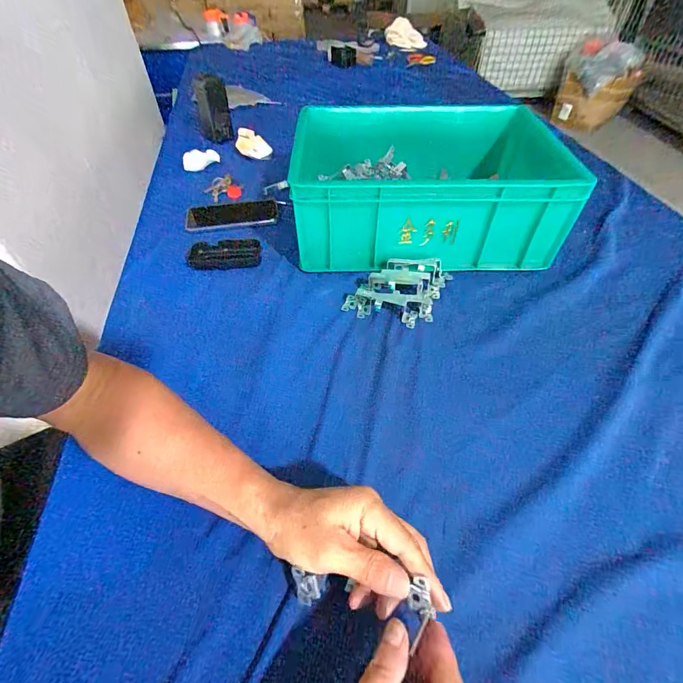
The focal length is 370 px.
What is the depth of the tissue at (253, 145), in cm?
84.6
